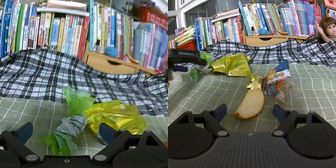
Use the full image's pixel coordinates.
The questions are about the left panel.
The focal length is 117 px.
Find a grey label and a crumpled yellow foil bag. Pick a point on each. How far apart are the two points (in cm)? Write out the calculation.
Grey label: pixel (71, 126), depth ≈ 15.8 cm
Crumpled yellow foil bag: pixel (113, 115), depth ≈ 18.9 cm
Difference across the image ≈ 7.5 cm
Depth difference = 18.9 − 15.8 = 3.1 cm
Total distance = √(difference across the image² + depth difference²) = √(7.5² + 3.1²) = 8.1 cm
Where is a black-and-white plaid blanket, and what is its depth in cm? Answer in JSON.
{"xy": [39, 75], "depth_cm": 37.4}
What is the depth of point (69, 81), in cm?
37.0
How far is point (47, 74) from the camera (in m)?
0.39
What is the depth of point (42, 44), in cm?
44.1
